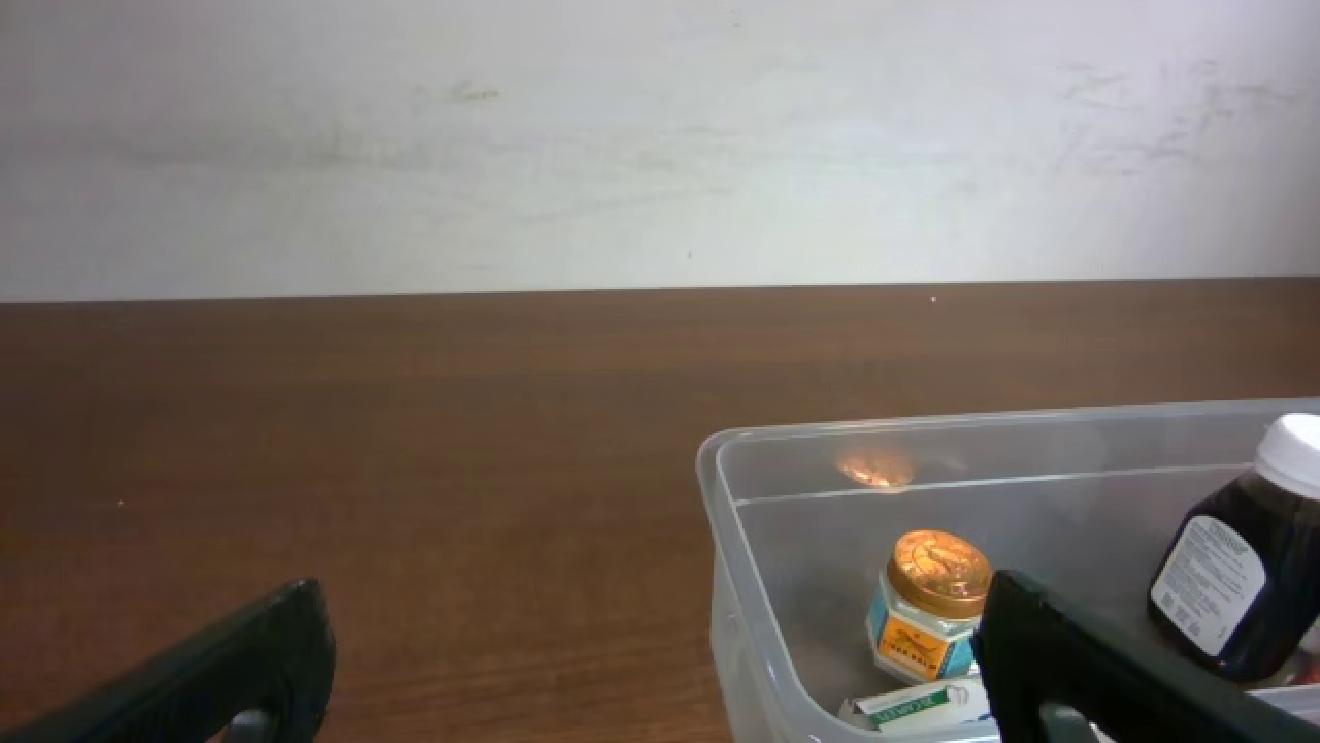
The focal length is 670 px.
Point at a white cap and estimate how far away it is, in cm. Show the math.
Location: (1275, 461)
Endpoints: (1287, 415), (1287, 490)
Size in the image = 490 − 415 = 75 px
Real size ≈ 2.8 cm
Depth = focal length × real size / size in the image = 670 × 2.8 / 75 = 25.0 cm
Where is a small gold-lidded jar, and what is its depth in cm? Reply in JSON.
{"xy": [933, 589], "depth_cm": 25.5}
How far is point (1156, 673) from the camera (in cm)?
6.4
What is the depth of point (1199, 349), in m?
0.574
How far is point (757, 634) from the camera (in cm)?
18.1
